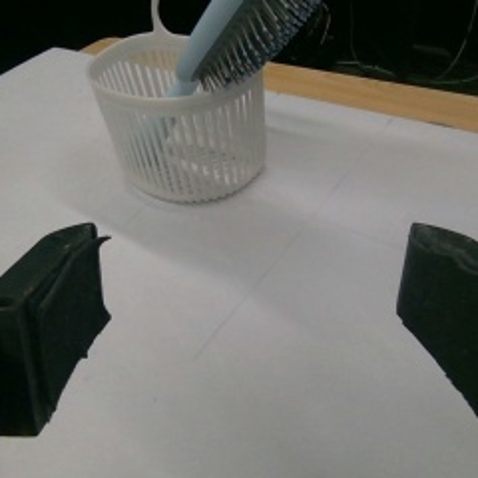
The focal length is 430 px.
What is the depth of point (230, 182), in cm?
32.6
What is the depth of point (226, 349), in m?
0.24
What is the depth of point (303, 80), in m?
0.50
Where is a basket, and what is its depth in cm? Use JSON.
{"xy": [190, 140], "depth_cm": 29.0}
